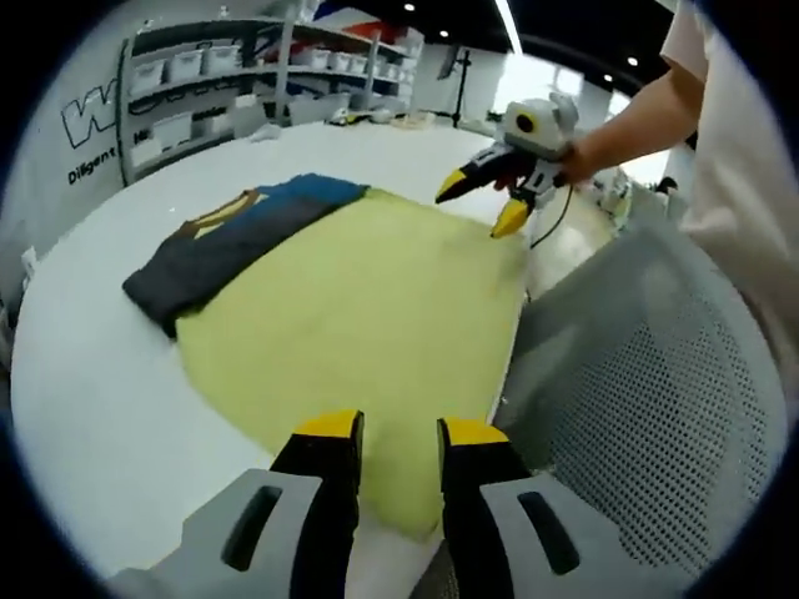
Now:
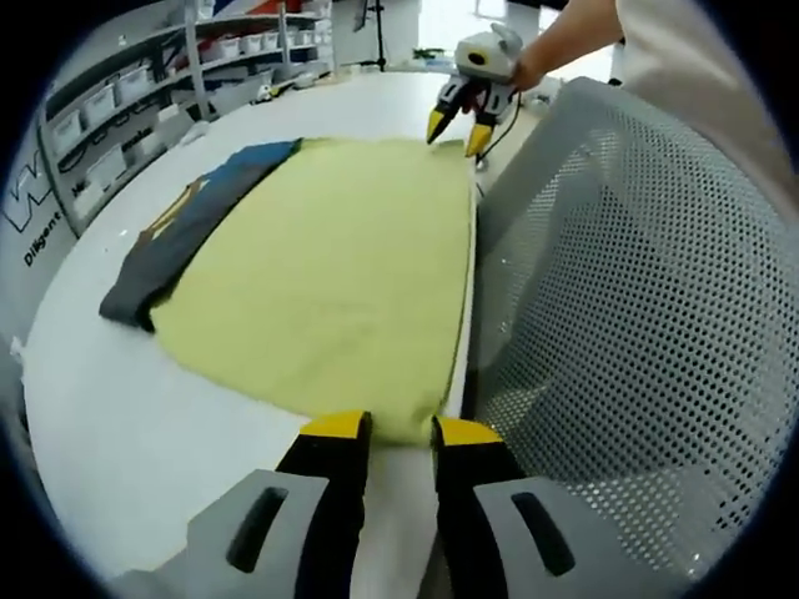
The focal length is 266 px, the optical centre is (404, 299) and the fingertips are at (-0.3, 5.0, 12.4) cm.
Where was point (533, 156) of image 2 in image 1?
[590, 283]
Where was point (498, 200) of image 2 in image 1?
[544, 314]
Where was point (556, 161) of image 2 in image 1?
[611, 293]
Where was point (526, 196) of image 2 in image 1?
[573, 319]
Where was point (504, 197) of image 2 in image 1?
[551, 313]
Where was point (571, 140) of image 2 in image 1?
[630, 274]
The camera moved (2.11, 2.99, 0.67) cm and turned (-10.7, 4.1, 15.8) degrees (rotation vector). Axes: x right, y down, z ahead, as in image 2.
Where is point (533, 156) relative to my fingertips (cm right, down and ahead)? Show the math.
Same point in image 1: (590, 283)
Lens distortion: too large to triangulate
Depth by eye ≈ 18.1 cm
Right of the camera ≈ 10.9 cm
Down from the camera ≈ -12.0 cm
From the fingertips = (right, down, depth) − fingertips = (10.9, -12.0, 18.1) − (-0.3, 5.0, 12.4) = (11.2, -17.0, 5.7) cm
If I closed now, would that point be between the fingertips? no
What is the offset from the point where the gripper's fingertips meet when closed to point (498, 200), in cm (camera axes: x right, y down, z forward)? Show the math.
Same point in image 1: (544, 314)
Lens distortion: too large to triangulate
Depth by eye ≈ 22.0 cm
Right of the camera ≈ 8.6 cm
Down from the camera ≈ -9.0 cm
From the fingertips = (right, down, depth) − fingertips = (8.6, -9.0, 22.0) − (-0.3, 5.0, 12.4) = (8.9, -14.0, 9.6) cm
If I closed now, would that point be between the fingertips? no
